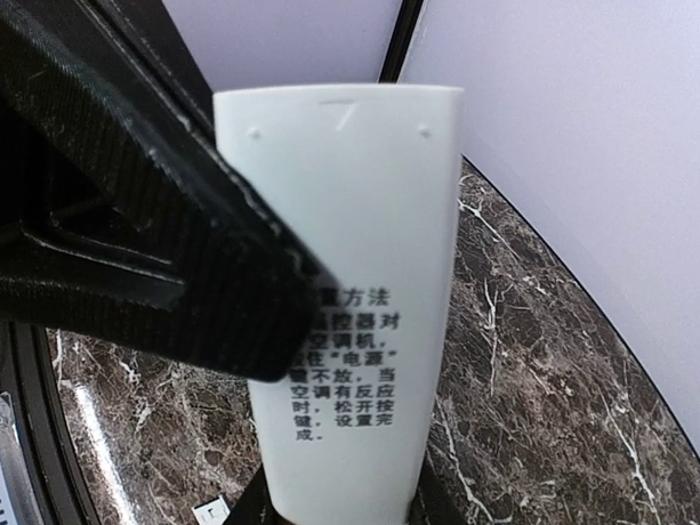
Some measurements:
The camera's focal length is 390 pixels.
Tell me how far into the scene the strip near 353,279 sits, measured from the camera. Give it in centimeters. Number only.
4.8
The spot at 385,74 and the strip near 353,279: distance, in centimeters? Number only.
86.5
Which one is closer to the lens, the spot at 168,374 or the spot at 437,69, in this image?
spot at 168,374
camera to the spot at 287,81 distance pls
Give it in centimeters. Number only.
69.0
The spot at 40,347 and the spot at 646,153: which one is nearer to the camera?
spot at 40,347
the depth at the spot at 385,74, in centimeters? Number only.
80.0
